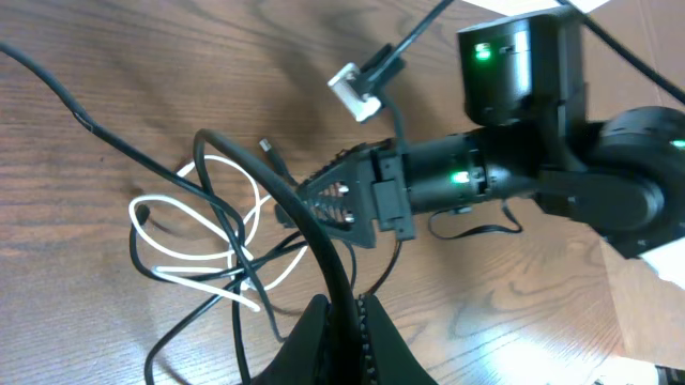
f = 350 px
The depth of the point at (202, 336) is 32.4cm.
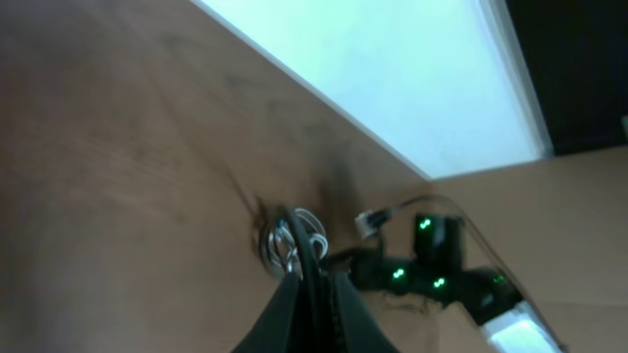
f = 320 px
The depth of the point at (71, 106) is 35.5cm.
